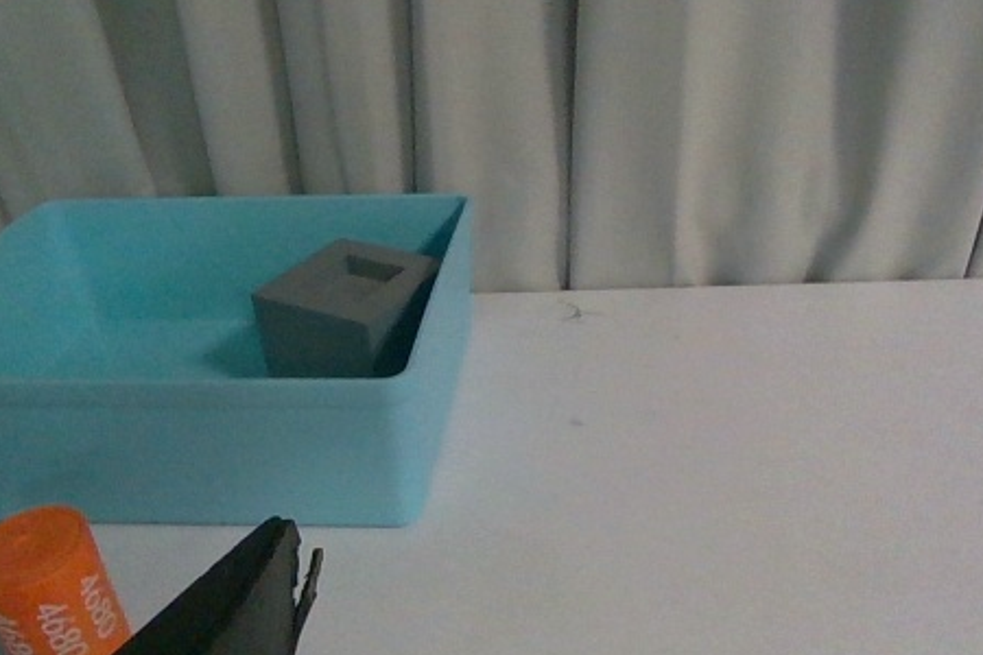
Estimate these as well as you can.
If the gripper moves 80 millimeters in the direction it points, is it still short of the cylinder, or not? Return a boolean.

true

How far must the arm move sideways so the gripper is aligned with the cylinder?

left 210 millimeters

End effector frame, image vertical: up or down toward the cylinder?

down

